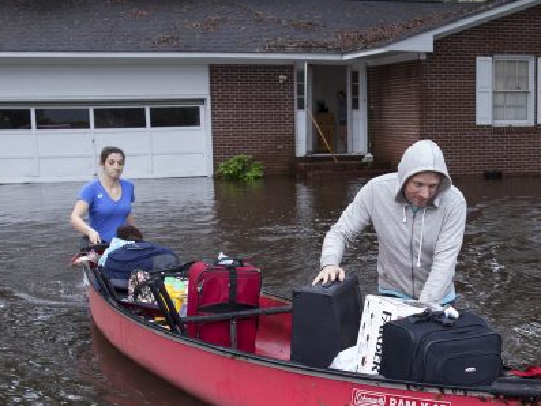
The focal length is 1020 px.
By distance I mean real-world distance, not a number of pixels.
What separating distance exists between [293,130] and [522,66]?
5.66m

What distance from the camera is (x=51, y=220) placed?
54.0 feet

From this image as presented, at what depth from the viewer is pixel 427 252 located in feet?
18.6

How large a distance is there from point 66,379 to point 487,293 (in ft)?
14.1

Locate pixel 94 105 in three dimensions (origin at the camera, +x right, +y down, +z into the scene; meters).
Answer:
(-3.92, -2.18, 23.70)

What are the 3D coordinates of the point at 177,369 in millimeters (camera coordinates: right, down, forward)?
(-607, 1104, 6765)

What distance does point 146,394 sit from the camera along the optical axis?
7.03 metres

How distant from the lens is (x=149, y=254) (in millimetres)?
8261

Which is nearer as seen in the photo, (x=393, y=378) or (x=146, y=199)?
(x=393, y=378)

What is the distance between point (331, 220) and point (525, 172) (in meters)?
9.41

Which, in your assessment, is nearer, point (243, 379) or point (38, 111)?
point (243, 379)

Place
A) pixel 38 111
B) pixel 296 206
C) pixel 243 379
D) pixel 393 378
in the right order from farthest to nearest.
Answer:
pixel 38 111 > pixel 296 206 > pixel 243 379 > pixel 393 378

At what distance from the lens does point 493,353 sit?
4.78 m

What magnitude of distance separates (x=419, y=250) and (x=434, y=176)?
1.67 ft

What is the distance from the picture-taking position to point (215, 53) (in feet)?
76.7

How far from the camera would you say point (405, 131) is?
23609mm

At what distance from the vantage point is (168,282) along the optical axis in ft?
25.5

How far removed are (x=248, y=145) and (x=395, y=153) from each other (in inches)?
138

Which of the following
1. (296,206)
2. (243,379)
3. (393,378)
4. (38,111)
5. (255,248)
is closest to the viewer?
(393,378)

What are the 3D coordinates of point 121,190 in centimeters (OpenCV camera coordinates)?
(-128, -11, 905)

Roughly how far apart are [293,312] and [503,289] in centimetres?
458

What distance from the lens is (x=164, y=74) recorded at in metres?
23.9

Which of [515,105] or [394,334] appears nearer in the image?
[394,334]
